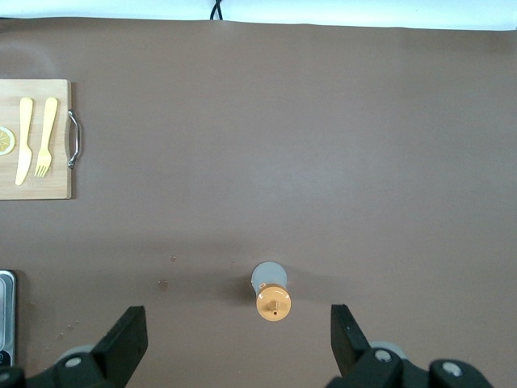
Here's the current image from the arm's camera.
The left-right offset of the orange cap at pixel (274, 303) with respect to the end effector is 3.4 centimetres right.
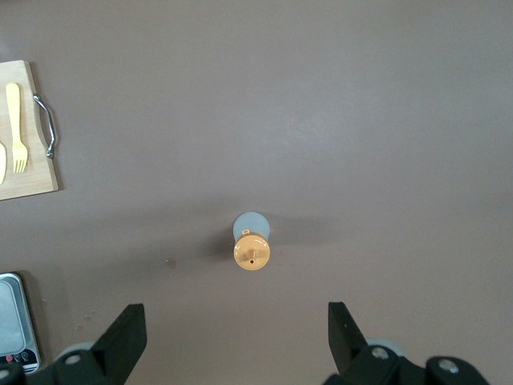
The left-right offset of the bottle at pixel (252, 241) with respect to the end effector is 0.4 centimetres right.
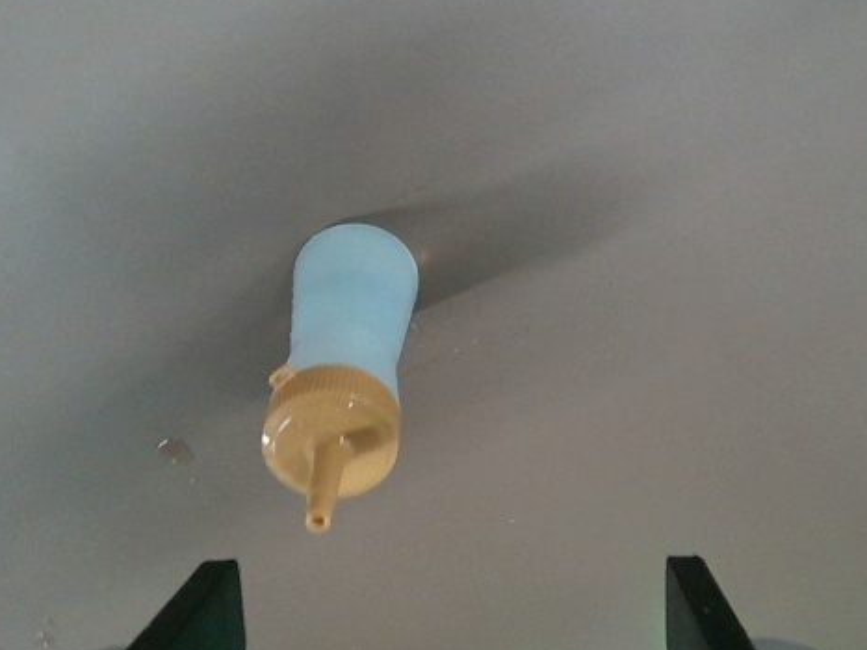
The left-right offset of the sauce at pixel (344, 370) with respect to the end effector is 5.1 centimetres left.
